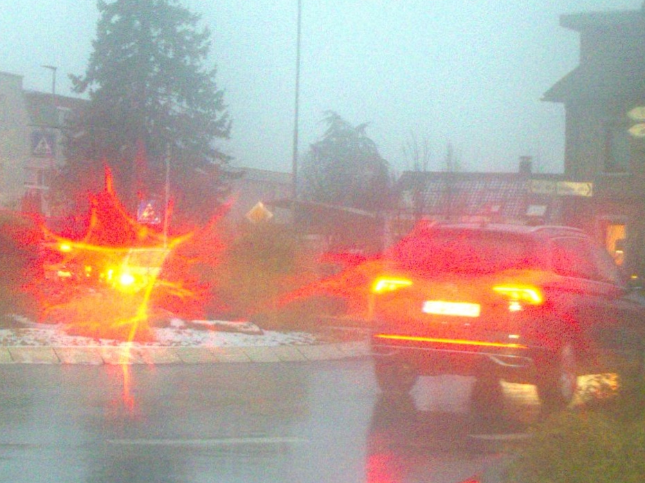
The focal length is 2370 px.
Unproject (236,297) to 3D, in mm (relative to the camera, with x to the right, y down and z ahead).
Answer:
(-1032, 673, 28501)

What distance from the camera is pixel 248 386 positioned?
30334 mm

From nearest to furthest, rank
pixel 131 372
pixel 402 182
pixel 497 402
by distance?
pixel 497 402
pixel 131 372
pixel 402 182

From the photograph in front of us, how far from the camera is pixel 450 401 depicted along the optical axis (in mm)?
21065

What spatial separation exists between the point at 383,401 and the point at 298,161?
43125 millimetres

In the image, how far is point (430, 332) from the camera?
21216 mm

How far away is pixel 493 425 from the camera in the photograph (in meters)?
21.1

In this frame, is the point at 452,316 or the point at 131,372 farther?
the point at 131,372

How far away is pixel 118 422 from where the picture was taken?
2563 centimetres

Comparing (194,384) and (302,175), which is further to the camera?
(302,175)

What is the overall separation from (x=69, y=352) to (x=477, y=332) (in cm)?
500

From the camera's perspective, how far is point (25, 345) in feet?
78.8

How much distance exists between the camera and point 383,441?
21.4 meters

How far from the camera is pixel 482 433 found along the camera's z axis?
21200 millimetres

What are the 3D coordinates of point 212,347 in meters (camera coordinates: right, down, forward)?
(-1.18, 1.13, 25.37)

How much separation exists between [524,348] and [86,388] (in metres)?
5.89

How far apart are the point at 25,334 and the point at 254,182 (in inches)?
1562

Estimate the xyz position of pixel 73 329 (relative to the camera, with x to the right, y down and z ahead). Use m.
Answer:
(-2.65, 0.93, 25.13)

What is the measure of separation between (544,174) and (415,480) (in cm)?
2429

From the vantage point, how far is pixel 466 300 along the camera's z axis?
21.2 m

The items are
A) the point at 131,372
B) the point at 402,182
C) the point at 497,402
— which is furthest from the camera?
the point at 402,182

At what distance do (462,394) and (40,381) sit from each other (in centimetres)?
487

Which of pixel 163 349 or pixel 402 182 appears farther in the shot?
pixel 402 182
